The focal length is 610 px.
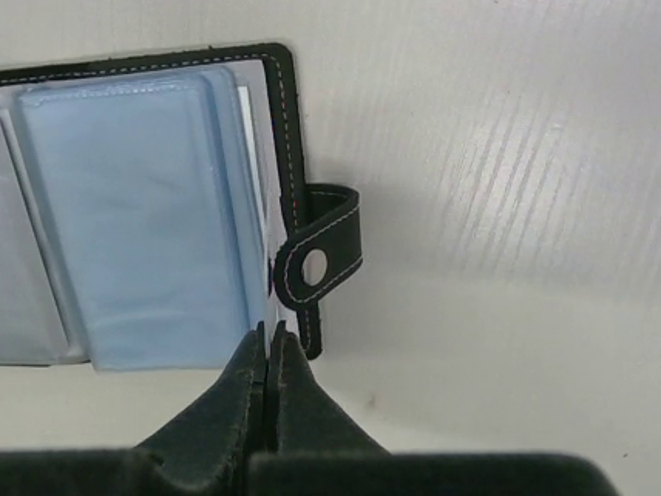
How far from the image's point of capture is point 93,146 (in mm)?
173

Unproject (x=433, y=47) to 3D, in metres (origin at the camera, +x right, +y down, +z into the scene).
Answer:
(0.028, -0.054, 0.167)

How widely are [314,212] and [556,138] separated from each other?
0.238 feet

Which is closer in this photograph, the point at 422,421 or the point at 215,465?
the point at 215,465

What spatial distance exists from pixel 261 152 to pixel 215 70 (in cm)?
2.6

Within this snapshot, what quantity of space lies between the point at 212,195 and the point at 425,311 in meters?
0.079

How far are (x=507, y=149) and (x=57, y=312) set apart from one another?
0.155 m

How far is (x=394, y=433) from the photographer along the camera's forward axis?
225mm

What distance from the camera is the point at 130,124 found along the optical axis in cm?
17.0

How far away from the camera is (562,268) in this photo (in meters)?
0.192

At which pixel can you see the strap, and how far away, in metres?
(318, 260), 0.163 metres

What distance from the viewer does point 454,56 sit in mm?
168

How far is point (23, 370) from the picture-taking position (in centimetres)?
22.5

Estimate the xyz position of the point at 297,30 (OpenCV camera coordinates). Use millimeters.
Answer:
(-9, -59, 167)

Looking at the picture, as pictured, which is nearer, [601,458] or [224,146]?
[224,146]

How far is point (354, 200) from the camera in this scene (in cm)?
16.7

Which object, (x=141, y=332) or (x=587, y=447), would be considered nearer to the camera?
(x=141, y=332)

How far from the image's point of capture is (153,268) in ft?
0.615
